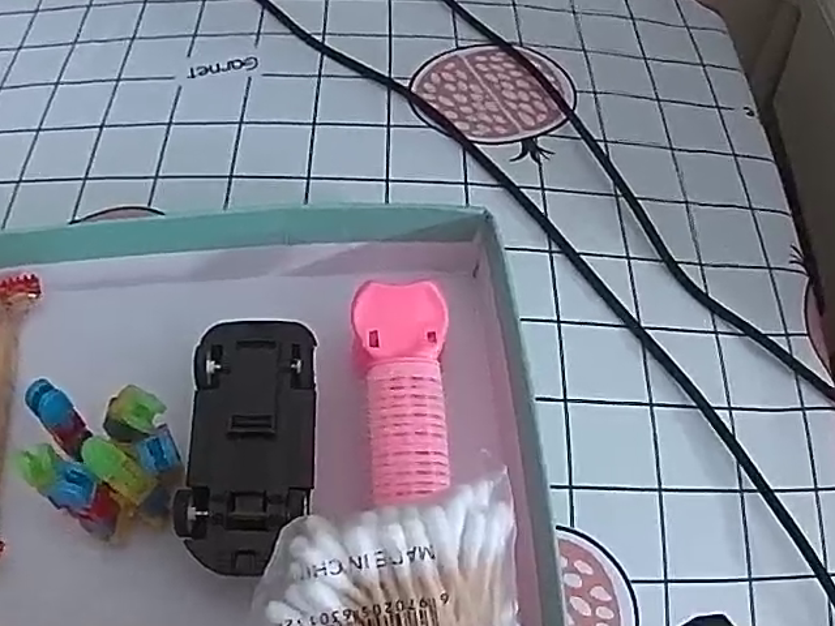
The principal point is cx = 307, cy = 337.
1. position of the black toy car wrt camera, x right, y down, z forward, units centimeters?
[-1.8, 1.6, 21.6]
2. Give the position of the pink hair roller in the camera frame (x right, y down, z forward), in centimeters.
[2.3, 0.4, 21.9]
